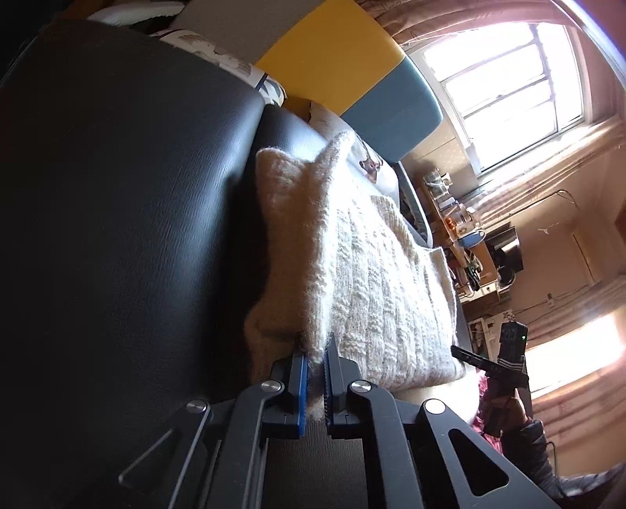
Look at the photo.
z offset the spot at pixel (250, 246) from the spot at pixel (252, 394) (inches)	3.9
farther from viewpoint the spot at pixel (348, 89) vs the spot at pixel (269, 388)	spot at pixel (348, 89)
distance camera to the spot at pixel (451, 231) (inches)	52.6
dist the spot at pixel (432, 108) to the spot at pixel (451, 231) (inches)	31.6
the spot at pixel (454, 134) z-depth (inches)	43.8
